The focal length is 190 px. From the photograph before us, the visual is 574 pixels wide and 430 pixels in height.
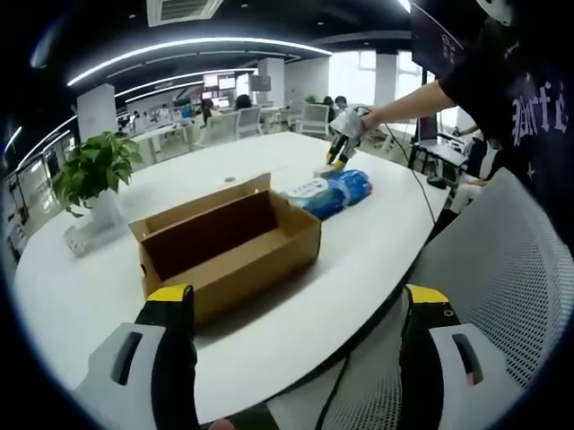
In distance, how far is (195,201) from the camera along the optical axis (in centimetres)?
44.4

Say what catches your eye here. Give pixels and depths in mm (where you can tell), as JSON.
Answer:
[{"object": "packs", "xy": [332, 192], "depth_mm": 455}, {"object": "open cardboard shoe box", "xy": [229, 243], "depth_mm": 371}, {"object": "white table", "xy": [359, 260], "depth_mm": 346}, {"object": "potted plant", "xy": [94, 171]}]

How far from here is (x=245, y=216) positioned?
0.381m

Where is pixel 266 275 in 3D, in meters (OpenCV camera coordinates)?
(-0.042, 0.099, 0.265)

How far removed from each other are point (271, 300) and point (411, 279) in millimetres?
270

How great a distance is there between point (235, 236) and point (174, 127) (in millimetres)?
3157

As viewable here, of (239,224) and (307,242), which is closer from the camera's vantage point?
(307,242)

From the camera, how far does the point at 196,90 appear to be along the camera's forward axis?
4812 millimetres

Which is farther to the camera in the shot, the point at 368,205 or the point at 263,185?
the point at 368,205

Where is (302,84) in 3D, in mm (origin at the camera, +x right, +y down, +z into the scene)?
(259, -4208, 5506)

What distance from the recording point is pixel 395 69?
3507 millimetres

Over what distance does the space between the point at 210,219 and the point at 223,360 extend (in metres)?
0.246

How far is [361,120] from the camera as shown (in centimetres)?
46.3

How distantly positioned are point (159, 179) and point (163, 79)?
633.7 cm

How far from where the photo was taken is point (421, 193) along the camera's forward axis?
1.894ft

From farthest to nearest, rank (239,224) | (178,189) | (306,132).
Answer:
(306,132), (178,189), (239,224)

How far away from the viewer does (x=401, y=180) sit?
2.167 feet

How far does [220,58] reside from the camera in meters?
4.233
